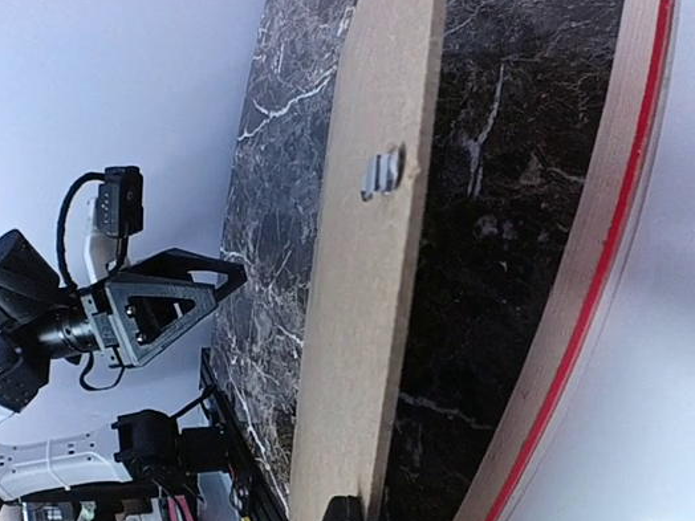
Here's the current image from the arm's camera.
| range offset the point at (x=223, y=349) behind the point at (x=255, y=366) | 0.119 m |
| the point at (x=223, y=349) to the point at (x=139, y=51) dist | 0.445 m |
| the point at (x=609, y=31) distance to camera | 0.152 m |
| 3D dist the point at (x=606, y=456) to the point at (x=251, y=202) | 0.469 m |
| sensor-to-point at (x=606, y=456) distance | 0.145 m |
